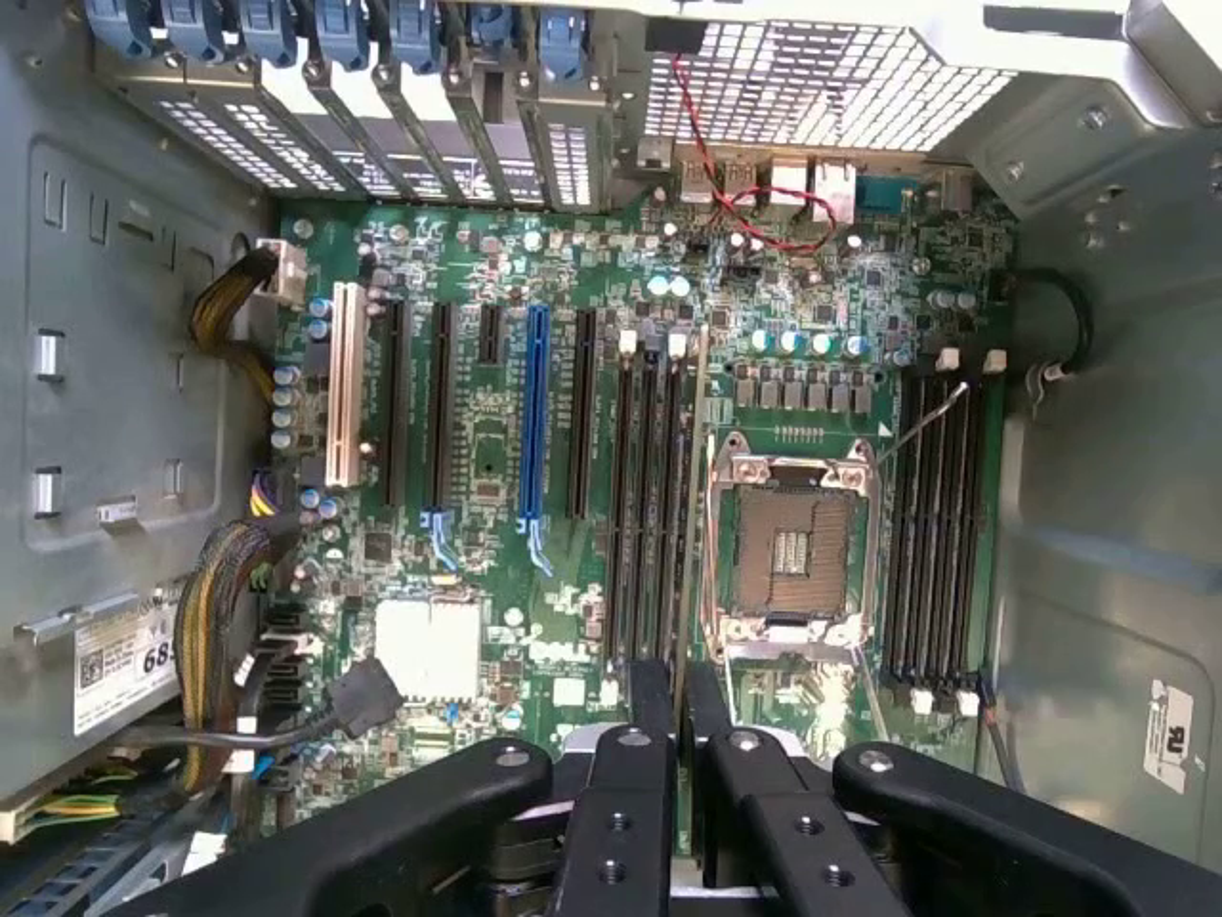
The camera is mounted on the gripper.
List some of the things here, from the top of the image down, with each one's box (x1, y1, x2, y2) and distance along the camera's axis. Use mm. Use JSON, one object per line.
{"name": "blue plastic latch", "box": [538, 8, 586, 82], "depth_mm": 203}
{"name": "green motherboard", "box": [269, 178, 1012, 814], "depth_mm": 328}
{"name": "black yellow cable bundle", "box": [191, 248, 279, 401], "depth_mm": 257}
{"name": "black RAM slot", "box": [477, 302, 504, 365], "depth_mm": 319}
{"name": "black RAM slot", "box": [380, 302, 411, 506], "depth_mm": 320}
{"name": "black RAM slot", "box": [424, 304, 456, 512], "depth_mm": 318}
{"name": "blue expansion slot", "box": [517, 304, 552, 577], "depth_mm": 322}
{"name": "black RAM slot", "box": [567, 309, 598, 520], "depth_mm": 322}
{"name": "black RAM slot", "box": [628, 352, 659, 659], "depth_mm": 330}
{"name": "black RAM slot", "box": [603, 357, 636, 659], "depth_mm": 325}
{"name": "black RAM slot", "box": [653, 361, 685, 659], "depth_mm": 329}
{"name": "black RAM slot", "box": [884, 376, 918, 680], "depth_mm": 333}
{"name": "black yellow cable bundle", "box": [174, 522, 273, 795], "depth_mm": 251}

